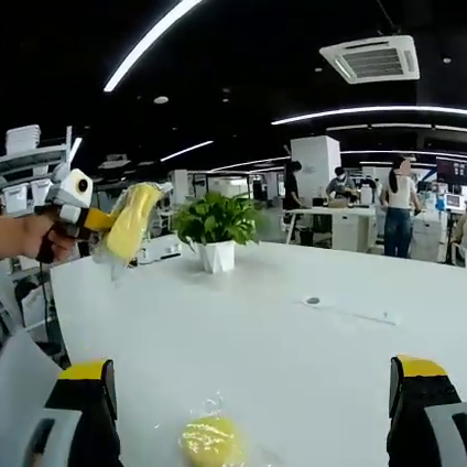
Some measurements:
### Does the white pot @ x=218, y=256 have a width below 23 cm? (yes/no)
yes

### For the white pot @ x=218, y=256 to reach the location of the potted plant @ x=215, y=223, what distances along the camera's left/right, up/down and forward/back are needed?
0.0 cm to the left, 11.8 cm up, 8.9 cm back

